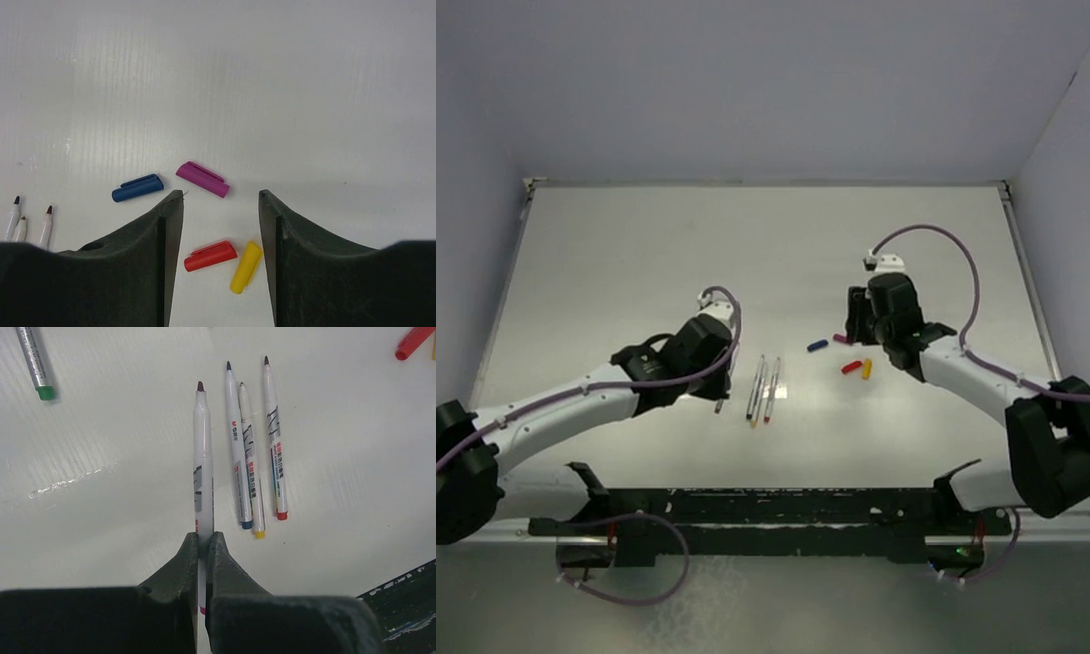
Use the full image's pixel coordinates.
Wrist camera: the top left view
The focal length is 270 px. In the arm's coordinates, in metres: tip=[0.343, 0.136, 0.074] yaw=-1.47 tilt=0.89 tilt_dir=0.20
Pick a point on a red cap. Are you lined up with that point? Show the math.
Red cap: pixel (211, 255)
Where the gripper would land if lowered straight down: (230, 187)
Offset right in the picture ≈ -0.014 m
Offset up in the picture ≈ -0.054 m
Picture right, in the arm's axes = (cos(yaw), sin(yaw)) = (cos(-1.47), sin(-1.47)) = (0.101, -0.995)
Picture up, in the arm's axes = (-sin(yaw), cos(yaw)) = (0.995, 0.101)
Move = offset right · picture right + offset up · picture up = -0.014 · (0.101, -0.995) + (-0.054) · (0.995, 0.101) = (-0.055, 0.008) m
Target = tip + move = (0.343, 0.136) + (-0.055, 0.008) = (0.288, 0.144) m
Distance to move = √((-0.055)² + 0.008²) = 0.056 m
Lined up (within 0.02 m)? 0.056 ≥ 0.02, so no
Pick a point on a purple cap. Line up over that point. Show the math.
Purple cap: pixel (202, 179)
Where the gripper would land if lowered straight down: (230, 187)
Offset right in the picture ≈ -0.020 m
Offset up in the picture ≈ 0.006 m
Picture right, in the arm's axes = (cos(yaw), sin(yaw)) = (cos(-1.47), sin(-1.47)) = (0.101, -0.995)
Picture up, in the arm's axes = (-sin(yaw), cos(yaw)) = (0.995, 0.101)
Move = offset right · picture right + offset up · picture up = -0.020 · (0.101, -0.995) + 0.006 · (0.995, 0.101) = (0.004, 0.021) m
Target = tip + move = (0.343, 0.136) + (0.004, 0.021) = (0.347, 0.157) m
Distance to move = √(0.004² + 0.021²) = 0.021 m
Lined up to begin with (within 0.02 m)? 0.021 ≥ 0.02, so no
